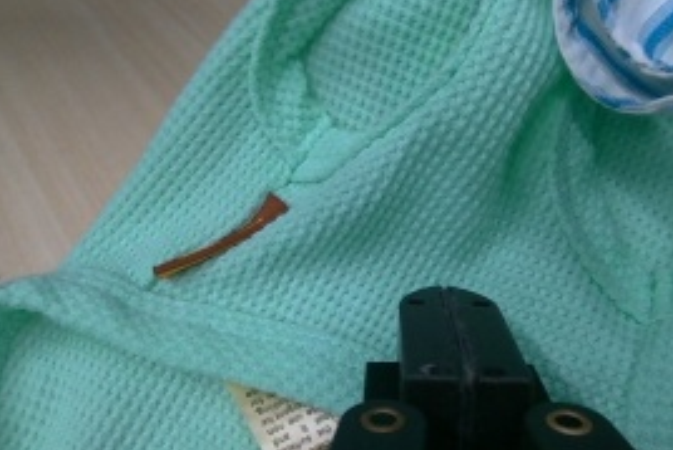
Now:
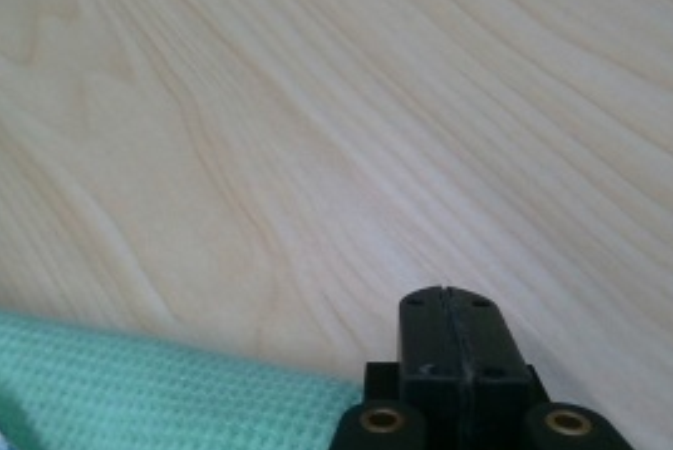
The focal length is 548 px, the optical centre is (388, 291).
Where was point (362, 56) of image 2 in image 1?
out of view
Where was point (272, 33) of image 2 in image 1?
out of view
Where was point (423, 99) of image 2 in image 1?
out of view
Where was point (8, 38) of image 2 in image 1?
out of view
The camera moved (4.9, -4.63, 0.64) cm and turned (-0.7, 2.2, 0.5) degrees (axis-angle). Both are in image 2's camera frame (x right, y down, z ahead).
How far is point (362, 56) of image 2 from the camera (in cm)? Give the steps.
Same point in image 1: out of view, so can't triangulate
Depth by eye ≈ 16.5 cm
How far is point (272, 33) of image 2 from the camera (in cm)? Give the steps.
Same point in image 1: out of view, so can't triangulate
Depth by eye ≈ 17.1 cm
